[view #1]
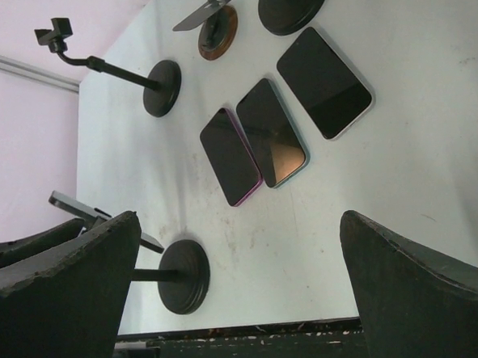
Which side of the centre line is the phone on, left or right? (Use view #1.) right
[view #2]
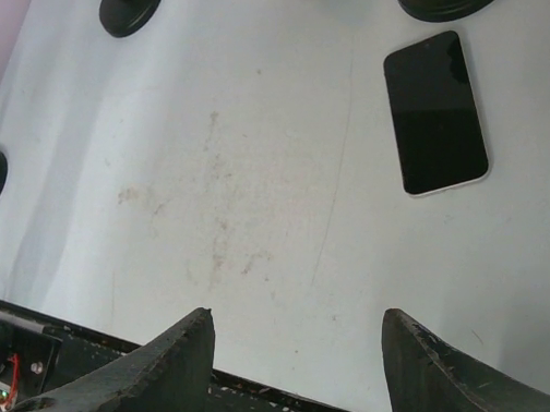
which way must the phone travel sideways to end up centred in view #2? left
